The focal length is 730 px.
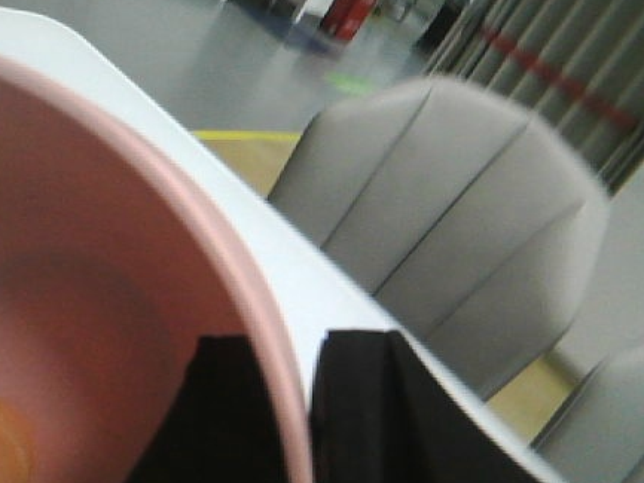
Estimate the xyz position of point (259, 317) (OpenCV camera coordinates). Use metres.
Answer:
(-0.008, 0.010, 0.097)

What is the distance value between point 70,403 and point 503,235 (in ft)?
3.302

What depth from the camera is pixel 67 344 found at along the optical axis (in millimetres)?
153

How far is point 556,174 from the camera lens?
1106 millimetres

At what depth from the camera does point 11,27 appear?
0.770 metres

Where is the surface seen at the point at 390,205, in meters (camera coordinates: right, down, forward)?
(0.109, -0.057, 1.176)

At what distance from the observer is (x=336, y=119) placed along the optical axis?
1114 mm

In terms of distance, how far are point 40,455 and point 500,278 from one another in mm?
977

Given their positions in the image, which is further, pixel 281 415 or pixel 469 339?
pixel 469 339

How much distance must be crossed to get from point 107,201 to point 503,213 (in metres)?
1.035

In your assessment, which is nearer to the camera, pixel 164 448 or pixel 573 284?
pixel 164 448

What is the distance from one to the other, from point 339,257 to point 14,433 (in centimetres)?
104.7

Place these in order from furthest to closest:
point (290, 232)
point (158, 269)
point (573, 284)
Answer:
point (573, 284), point (290, 232), point (158, 269)

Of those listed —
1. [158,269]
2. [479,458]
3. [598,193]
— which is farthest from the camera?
[598,193]

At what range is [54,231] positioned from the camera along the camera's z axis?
0.143 m

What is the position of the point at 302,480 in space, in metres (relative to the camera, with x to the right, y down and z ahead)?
(-0.002, 0.029, 0.091)

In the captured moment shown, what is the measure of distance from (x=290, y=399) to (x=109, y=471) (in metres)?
0.074

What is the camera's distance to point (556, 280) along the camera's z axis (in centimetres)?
101.9

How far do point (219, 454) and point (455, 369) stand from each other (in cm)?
101.2

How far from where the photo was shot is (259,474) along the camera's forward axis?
87 mm

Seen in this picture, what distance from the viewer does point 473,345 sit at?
1065 mm

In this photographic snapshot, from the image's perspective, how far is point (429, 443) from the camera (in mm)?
89

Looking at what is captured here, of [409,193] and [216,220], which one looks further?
[409,193]
